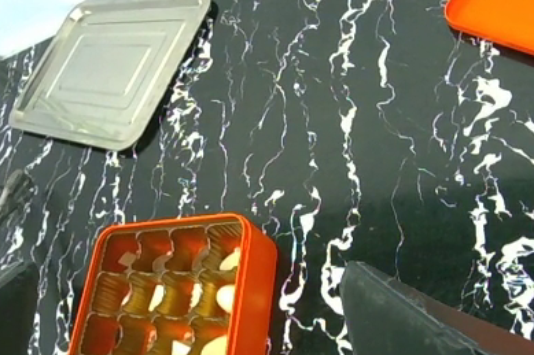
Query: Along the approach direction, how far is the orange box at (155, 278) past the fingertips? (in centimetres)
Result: 20.9 cm.
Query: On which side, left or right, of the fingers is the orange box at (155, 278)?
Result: Left.
